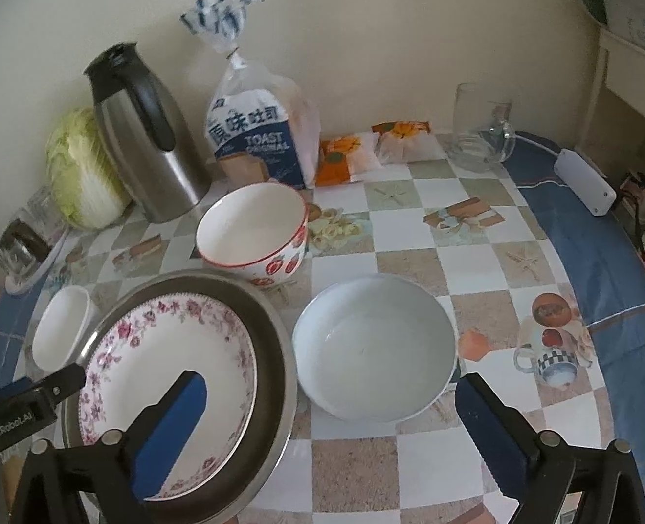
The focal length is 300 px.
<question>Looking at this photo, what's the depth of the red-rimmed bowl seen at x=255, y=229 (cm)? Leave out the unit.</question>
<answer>33.7</answer>
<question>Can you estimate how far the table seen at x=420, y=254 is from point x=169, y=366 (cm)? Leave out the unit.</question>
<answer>27.3</answer>
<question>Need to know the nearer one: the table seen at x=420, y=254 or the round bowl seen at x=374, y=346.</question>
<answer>round bowl</answer>
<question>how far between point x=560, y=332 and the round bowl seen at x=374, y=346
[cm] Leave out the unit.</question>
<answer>19.4</answer>
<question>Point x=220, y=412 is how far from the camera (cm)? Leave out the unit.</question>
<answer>19.9</answer>
